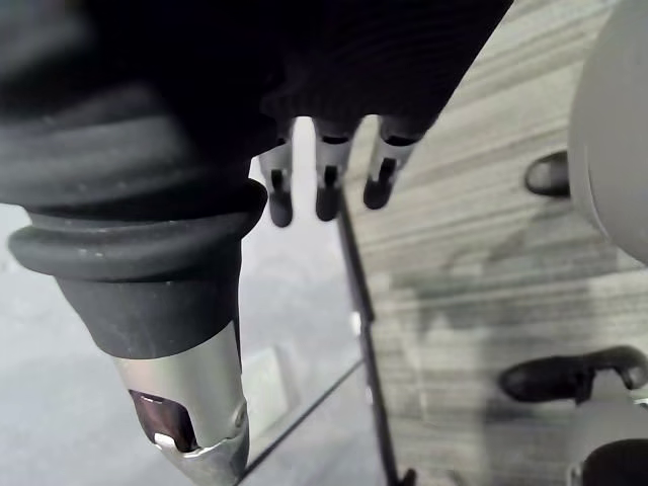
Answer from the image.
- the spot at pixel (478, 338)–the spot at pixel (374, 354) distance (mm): 207
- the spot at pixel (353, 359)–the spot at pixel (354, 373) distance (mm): 24
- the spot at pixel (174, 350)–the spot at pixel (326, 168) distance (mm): 105
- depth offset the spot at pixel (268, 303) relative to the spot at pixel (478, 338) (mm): -141
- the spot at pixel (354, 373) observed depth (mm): 575
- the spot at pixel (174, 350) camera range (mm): 65
